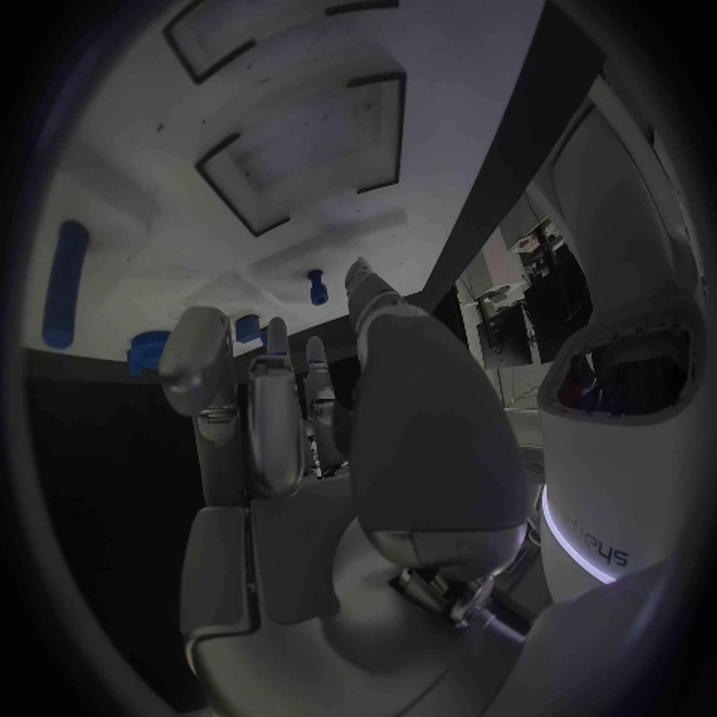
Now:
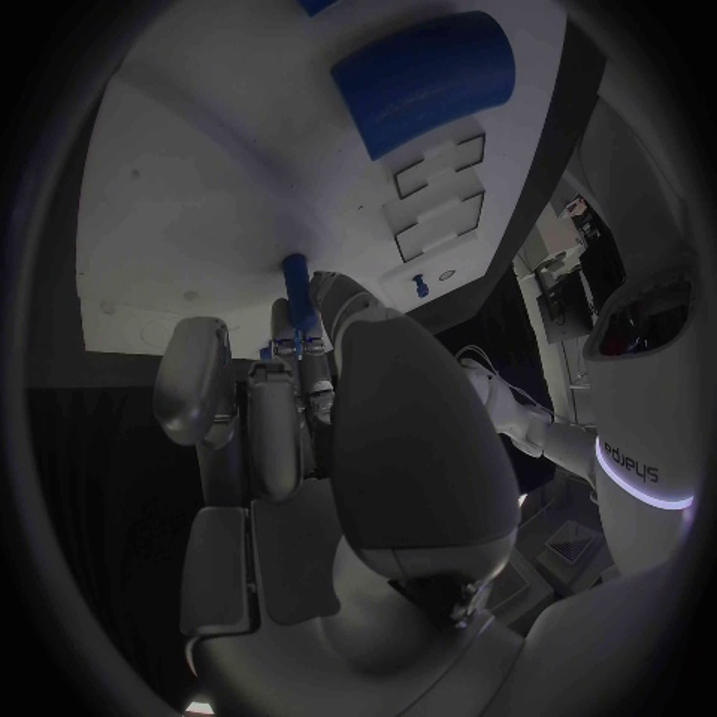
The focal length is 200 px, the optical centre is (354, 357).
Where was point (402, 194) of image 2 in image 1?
[207, 78]
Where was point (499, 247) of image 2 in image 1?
[443, 253]
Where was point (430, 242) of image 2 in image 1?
[305, 200]
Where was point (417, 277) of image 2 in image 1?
[314, 272]
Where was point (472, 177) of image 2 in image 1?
[382, 51]
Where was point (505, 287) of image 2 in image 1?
[447, 311]
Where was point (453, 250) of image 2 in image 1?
[368, 236]
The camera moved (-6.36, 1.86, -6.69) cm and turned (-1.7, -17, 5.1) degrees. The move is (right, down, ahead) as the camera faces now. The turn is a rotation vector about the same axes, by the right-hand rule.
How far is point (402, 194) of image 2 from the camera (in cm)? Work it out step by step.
Same point in image 1: (207, 78)
Lens distortion: too large to triangulate
Estimated depth ≈ 9.9 cm
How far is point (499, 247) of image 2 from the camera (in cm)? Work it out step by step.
Same point in image 1: (443, 253)
Lens distortion: too large to triangulate
Estimated depth ≈ 22.1 cm
